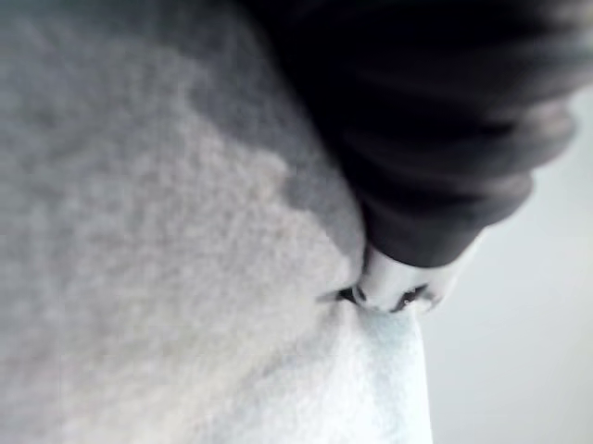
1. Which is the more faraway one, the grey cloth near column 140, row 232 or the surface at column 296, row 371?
surface at column 296, row 371
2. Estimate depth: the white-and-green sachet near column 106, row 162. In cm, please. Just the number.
Not in the image
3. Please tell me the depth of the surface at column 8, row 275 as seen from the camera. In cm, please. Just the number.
4.2
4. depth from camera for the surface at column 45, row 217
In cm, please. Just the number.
4.4
